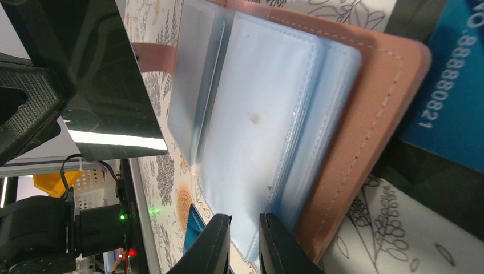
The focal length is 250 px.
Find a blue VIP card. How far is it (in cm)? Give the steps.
Pixel: (442, 124)
Endpoints: (440, 17), (440, 155)
Span in the image = 155 - 17 = 138 px
Actual span ≈ 3.0 cm
Depth = focal length × actual span / span in the image = 250 × 3.0 / 138 = 5.4 cm
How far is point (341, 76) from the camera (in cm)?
6.2
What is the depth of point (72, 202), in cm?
33.3
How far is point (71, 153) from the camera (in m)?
0.629
